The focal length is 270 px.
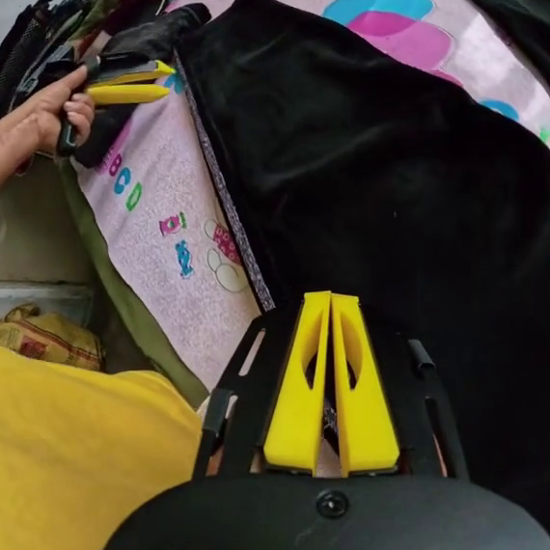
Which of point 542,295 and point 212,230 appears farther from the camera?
point 212,230

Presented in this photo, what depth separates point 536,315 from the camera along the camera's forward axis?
137mm

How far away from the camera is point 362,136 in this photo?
0.230m

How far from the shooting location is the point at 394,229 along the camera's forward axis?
20.1 cm

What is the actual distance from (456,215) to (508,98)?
0.528 ft

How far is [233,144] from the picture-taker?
12.31 inches

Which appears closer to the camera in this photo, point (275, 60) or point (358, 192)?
point (358, 192)

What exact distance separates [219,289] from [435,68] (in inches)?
13.65

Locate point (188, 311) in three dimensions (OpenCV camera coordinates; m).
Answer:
(-0.108, 0.043, 0.330)

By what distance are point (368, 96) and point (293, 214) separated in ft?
0.485

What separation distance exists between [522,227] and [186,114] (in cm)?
44.9

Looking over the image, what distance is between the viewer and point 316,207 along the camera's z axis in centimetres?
24.5

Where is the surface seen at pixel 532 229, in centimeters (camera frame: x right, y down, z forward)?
(19.2, -4.0, 14.3)

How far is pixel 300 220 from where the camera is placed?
0.823ft

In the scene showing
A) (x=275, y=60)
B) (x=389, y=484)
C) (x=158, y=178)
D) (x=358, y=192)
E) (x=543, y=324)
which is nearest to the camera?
(x=389, y=484)

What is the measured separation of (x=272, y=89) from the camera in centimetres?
29.8

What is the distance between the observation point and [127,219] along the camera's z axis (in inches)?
15.97

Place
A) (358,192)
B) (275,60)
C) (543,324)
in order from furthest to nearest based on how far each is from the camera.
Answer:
1. (275,60)
2. (358,192)
3. (543,324)

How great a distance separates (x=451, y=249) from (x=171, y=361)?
348 mm

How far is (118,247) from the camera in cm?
40.7

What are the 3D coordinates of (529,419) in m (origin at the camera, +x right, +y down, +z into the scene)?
(0.192, 0.112, 0.127)

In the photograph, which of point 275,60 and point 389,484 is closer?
point 389,484

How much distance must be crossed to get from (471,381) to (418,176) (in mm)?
171
